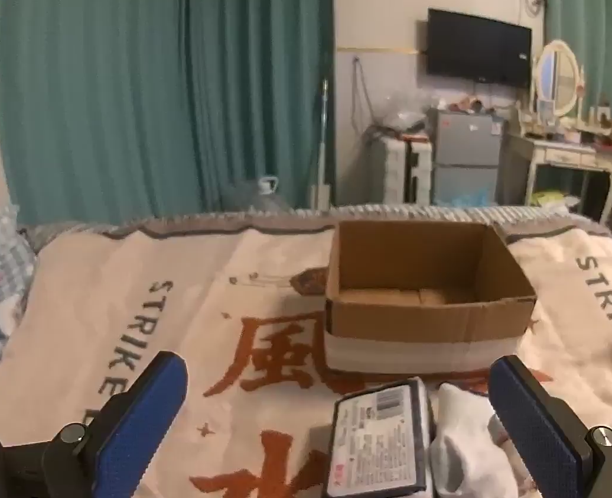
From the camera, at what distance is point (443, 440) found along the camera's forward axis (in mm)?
216

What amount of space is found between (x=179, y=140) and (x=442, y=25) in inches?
67.34

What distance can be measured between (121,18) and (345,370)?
1633 millimetres

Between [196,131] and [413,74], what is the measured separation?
1.40 metres

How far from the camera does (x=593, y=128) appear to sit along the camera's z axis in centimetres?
174.7

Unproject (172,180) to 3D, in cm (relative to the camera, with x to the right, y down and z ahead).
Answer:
(-74.0, -37.5, 190.4)

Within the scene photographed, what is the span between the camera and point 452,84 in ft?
6.49

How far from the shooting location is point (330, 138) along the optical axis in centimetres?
221.2

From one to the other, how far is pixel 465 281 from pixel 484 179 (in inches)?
63.78

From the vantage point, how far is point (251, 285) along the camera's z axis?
0.55 metres

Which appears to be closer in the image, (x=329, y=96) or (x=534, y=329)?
(x=534, y=329)

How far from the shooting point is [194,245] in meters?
0.65

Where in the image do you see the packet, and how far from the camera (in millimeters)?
(377, 445), 241 millimeters

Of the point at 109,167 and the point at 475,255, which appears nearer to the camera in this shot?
the point at 475,255

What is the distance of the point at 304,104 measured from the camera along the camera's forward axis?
7.111 ft

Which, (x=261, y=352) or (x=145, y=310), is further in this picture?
(x=145, y=310)

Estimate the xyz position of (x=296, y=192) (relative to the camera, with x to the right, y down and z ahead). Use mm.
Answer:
(-67, -374, 2405)

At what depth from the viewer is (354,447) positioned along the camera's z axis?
0.819 ft
